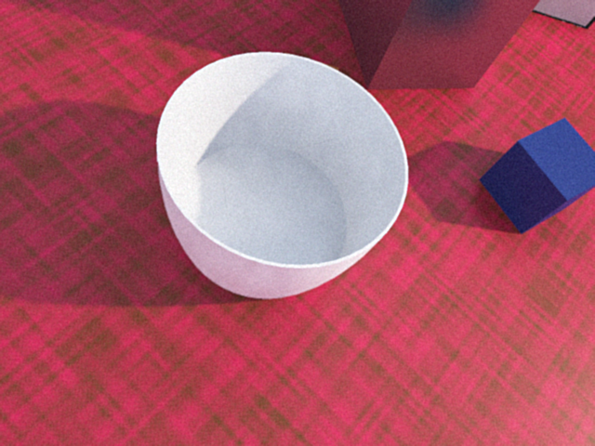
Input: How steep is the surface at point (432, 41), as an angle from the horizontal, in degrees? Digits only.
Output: 90
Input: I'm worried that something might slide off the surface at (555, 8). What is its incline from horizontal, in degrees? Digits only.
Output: 90
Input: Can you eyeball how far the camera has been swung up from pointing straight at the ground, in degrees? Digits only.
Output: 30
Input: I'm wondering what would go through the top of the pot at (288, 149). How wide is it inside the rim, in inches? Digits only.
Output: 4.6
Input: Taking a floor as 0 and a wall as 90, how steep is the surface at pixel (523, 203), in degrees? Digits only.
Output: 90
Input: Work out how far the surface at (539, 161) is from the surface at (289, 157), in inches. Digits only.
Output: 5.9
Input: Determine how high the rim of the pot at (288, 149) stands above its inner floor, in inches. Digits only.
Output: 2.6
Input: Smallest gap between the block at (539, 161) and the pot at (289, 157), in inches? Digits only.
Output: 3.8
